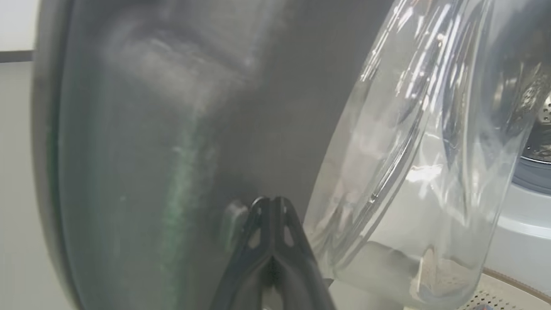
How far into the scene is the spot at pixel <377, 305>, counting from the camera?
Options: 40.2 cm | 60.9 cm
60.9 cm
Is the spot at pixel <547, 304> nearer to the camera than the spot at pixel <17, 132>, or the other way round?
Options: the spot at pixel <17, 132> | the spot at pixel <547, 304>
the spot at pixel <547, 304>
Estimate the real-world distance between the spot at pixel <499, 282> and the spot at pixel <17, 132>.
Options: 58.4 cm | 114.6 cm
114.6 cm
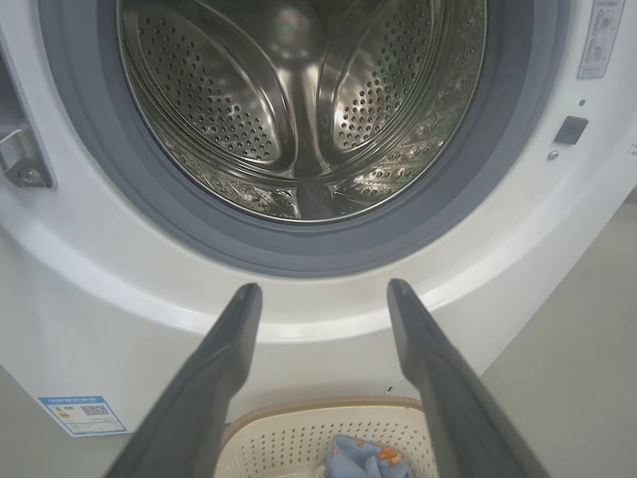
How far into the scene is the spot at pixel <553, 74>, counting from the camera?
Options: 48.7 cm | 22.2 cm | 14.9 cm | 32.8 cm
22.2 cm
Is the spot at pixel <257, 145> nearer to the camera than the spot at pixel <131, 374>, or the other way round?
Options: the spot at pixel <131, 374> | the spot at pixel <257, 145>
the spot at pixel <131, 374>
Estimate the real-world distance between the spot at pixel <553, 74> and the spot at pixel <257, 145>.
Options: 25.3 cm | 8.6 cm | 43.3 cm | 14.7 cm
43.3 cm
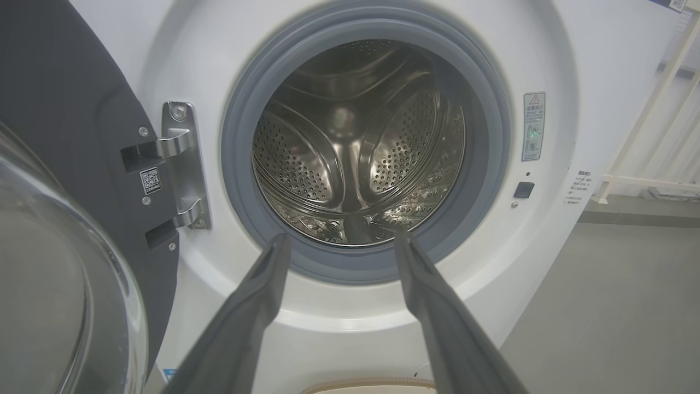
How far into the scene is the spot at pixel <397, 337>, counting from the camera?
Options: 42.9 cm | 92.8 cm
42.9 cm
Is the spot at pixel <187, 134> nearer to the camera than the spot at pixel <505, 157>, or the other way round?
Options: the spot at pixel <187, 134> | the spot at pixel <505, 157>
the spot at pixel <187, 134>
Estimate the real-world distance between the spot at pixel <373, 17> and the spot at pixel <505, 157>.
Options: 14.1 cm | 21.6 cm
21.6 cm
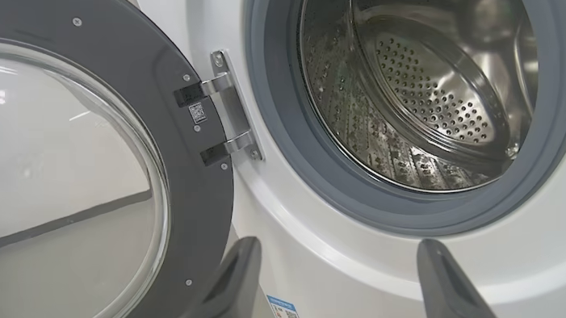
How far into the scene is the spot at pixel <22, 48>, counting from the camera?
Options: 19.4 cm | 9.9 cm | 75.6 cm | 38.3 cm
38.3 cm
Is the spot at pixel <104, 69> nearer to the camera than the spot at pixel <323, 248>, or the other way round?
Options: the spot at pixel <323, 248> | the spot at pixel <104, 69>
the spot at pixel <104, 69>
Estimate the real-world distance between the spot at pixel <145, 264> and the spot at pixel <227, 105>.
Options: 38.2 cm | 20.8 cm
20.8 cm
